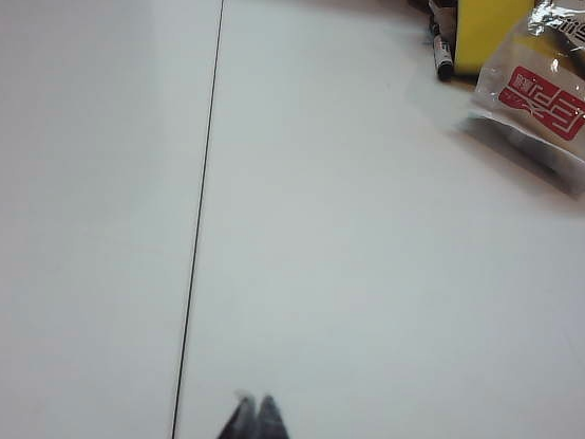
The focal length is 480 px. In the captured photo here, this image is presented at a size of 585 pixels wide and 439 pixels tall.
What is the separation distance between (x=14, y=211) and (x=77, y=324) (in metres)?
0.083

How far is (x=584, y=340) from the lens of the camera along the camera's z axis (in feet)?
0.838

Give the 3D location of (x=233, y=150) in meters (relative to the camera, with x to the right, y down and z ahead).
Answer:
(-0.040, -0.046, 0.326)

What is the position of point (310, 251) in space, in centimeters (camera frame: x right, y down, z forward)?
(1.0, 1.8, 27.0)

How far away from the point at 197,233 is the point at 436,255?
0.458ft

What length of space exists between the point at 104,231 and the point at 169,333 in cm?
7.3

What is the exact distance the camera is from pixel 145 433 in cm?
18.6

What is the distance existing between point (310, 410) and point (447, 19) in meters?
0.437

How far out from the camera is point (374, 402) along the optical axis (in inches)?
8.27

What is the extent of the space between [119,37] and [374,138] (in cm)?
23.4

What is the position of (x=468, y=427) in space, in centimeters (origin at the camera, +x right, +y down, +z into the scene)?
(7.7, 9.1, 20.9)

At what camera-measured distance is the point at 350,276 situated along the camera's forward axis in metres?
0.261

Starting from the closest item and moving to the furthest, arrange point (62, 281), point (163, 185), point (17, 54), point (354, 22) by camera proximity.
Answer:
point (62, 281), point (163, 185), point (17, 54), point (354, 22)

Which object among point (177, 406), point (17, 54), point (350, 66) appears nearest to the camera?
point (177, 406)

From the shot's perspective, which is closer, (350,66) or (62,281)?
(62,281)

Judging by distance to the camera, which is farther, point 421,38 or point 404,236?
point 421,38

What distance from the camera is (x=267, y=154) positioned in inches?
12.96

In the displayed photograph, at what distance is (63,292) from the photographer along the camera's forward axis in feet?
0.741

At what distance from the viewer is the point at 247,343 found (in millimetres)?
221

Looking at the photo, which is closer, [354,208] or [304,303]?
[304,303]

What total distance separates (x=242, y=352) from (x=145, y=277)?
6.3 cm

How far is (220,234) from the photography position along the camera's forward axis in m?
0.268

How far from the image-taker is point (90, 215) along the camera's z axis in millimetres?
263
